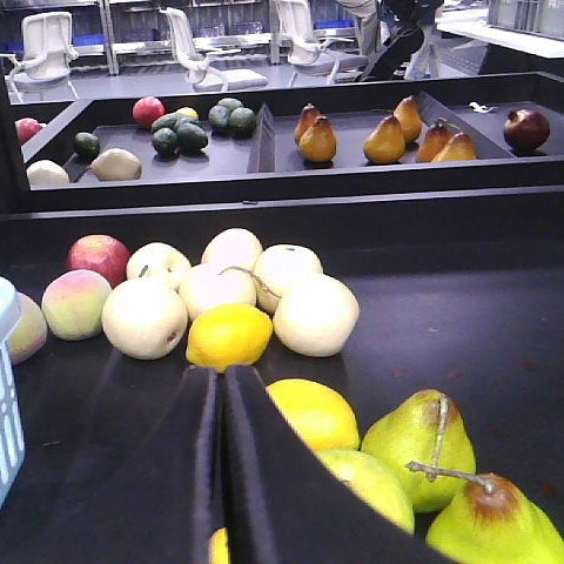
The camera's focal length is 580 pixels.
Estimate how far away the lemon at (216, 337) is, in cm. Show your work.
Actual size ≈ 7.8 cm
Edges: (188, 337), (269, 337)
Size in pixels = 269 - 188 = 81 px
Distance from the camera = focal length · actual size / size in pixels = 580 · 7.8 / 81 = 55.9 cm
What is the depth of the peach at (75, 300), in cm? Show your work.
Actual size ≈ 8.0 cm
Edges: (65, 340), (83, 269)
Size in pixels = √((83 - 65)² + (340 - 269)²) = 73 px
Distance from the camera = focal length · actual size / size in pixels = 580 · 8.0 / 73 = 63.6 cm
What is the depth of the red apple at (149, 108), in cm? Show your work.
Actual size ≈ 8.1 cm
Edges: (135, 121), (159, 100)
Size in pixels = √((159 - 135)² + (121 - 100)²) = 32 px
Distance from the camera = focal length · actual size / size in pixels = 580 · 8.1 / 32 = 146.8 cm
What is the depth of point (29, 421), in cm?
52.9
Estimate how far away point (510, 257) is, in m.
0.75
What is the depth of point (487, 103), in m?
1.50
